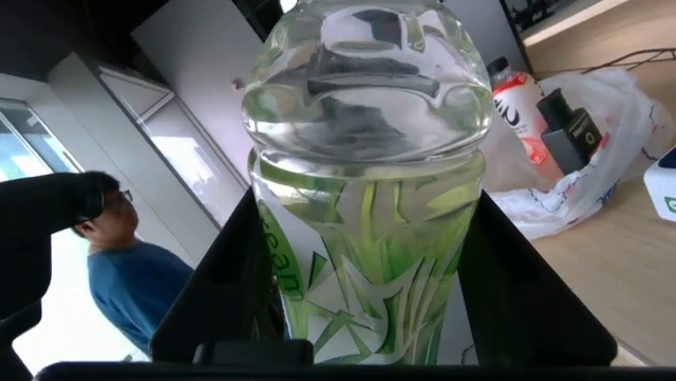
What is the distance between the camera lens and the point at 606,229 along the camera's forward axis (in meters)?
0.380

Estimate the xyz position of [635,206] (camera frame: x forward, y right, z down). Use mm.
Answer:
(376, 330, 14)

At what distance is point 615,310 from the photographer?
300 mm

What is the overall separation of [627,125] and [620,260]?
0.572 feet

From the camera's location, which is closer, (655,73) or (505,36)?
(655,73)

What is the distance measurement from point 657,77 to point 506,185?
35.4 cm

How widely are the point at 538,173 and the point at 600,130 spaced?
12.5 cm

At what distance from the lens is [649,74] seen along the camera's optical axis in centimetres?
64.7

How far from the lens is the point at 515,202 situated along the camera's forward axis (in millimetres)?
436

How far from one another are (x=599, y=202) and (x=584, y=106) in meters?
0.173

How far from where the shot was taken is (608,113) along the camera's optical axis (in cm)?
43.5

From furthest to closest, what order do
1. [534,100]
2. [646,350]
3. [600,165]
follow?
[534,100], [600,165], [646,350]

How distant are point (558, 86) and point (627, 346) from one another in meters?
0.399

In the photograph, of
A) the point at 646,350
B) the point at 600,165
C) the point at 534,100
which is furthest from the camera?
the point at 534,100

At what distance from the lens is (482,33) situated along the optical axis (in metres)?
0.915

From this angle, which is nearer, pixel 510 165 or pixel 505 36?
pixel 510 165

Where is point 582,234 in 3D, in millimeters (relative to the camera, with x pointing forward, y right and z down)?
(400, 288, 48)

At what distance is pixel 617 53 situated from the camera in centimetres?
76.1

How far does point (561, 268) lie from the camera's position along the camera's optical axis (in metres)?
0.382

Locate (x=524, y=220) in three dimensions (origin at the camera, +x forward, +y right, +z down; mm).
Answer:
(420, 231, 33)

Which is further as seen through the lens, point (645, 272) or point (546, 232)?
point (546, 232)

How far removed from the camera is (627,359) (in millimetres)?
266

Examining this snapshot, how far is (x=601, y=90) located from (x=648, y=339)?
336mm
